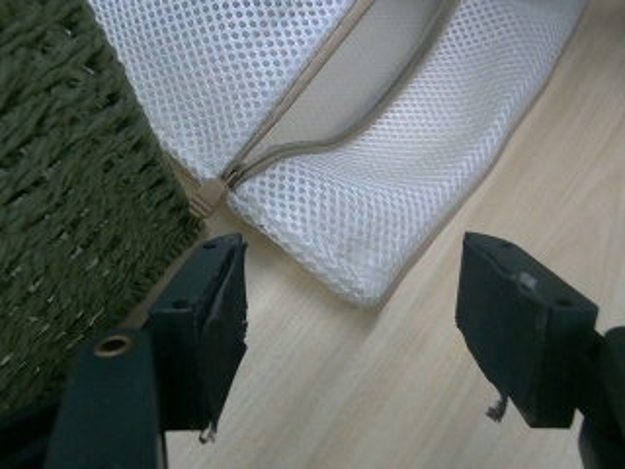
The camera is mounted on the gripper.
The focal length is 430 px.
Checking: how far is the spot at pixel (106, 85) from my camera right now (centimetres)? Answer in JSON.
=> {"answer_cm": 11.0}
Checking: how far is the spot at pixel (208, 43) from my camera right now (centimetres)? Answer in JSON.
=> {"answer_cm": 18.1}
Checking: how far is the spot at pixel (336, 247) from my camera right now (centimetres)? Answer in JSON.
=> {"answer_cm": 16.5}
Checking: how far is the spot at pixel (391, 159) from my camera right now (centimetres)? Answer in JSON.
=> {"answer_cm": 19.6}
